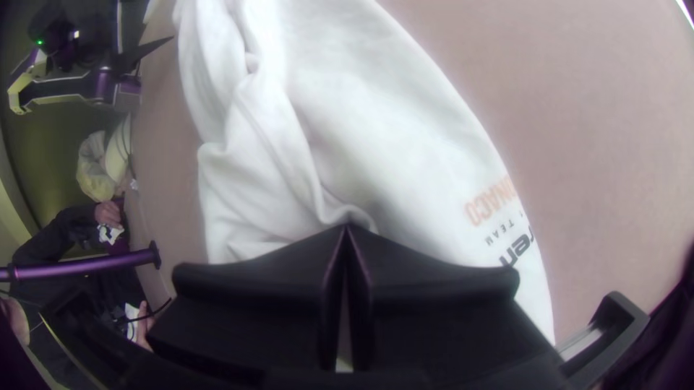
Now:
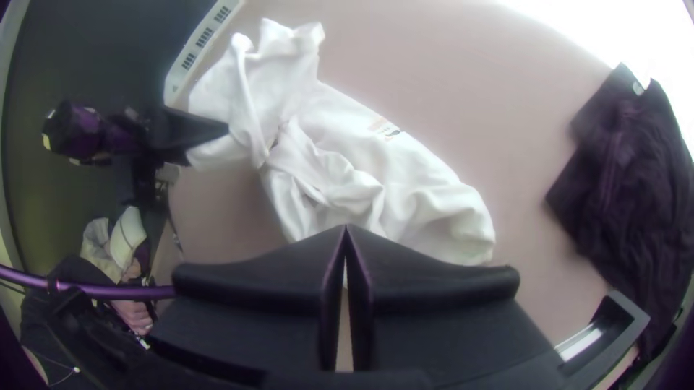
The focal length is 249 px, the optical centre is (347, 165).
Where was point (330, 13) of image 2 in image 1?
out of view
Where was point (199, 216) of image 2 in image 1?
[149, 167]
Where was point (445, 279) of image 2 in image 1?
on the gripper
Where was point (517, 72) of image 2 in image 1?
out of view
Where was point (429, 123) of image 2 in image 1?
[527, 144]
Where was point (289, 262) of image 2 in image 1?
on the gripper
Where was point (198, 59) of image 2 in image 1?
out of view
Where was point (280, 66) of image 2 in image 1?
out of view
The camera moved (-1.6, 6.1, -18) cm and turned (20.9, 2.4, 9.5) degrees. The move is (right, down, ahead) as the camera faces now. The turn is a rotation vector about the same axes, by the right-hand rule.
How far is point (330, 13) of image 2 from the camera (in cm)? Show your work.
Match in image 1: out of view, so can't triangulate
Depth ≈ 40.4 cm
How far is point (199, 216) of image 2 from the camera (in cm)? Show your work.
Match in image 1: (149, 167)
Lens distortion: too large to triangulate
Depth ≈ 45.3 cm
